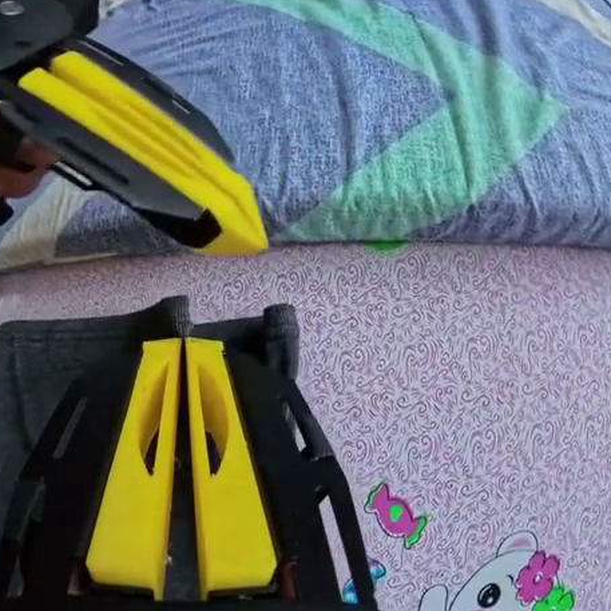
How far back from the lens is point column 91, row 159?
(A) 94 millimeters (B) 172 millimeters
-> (A) 94 millimeters
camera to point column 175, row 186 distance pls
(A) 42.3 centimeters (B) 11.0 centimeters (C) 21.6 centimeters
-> (B) 11.0 centimeters
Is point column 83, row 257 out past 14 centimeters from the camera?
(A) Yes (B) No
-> (A) Yes
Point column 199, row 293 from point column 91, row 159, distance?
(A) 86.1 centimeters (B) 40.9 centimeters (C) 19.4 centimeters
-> (C) 19.4 centimeters
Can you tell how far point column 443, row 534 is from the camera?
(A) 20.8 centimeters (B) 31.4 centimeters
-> (A) 20.8 centimeters
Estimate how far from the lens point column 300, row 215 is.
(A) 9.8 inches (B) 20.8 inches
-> (A) 9.8 inches
